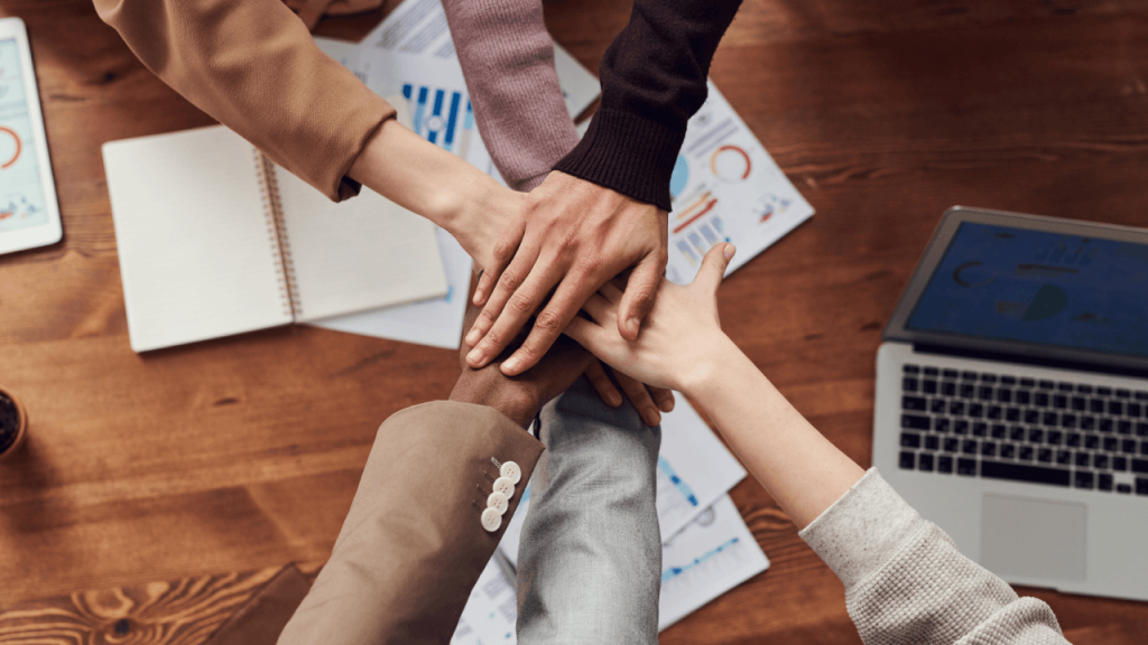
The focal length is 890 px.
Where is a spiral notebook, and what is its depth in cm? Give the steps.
Location: (250, 242)
Endpoints: (112, 217), (443, 274)
Span in the image = √((443 − 112)² + (274 − 217)²) = 336 px
True span ≈ 28.0 cm
Depth = focal length × true span ÷ span in the image = 890 × 28.0 ÷ 336 = 74.2 cm
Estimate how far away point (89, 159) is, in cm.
74.9
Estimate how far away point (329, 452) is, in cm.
72.8
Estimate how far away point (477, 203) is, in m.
0.66
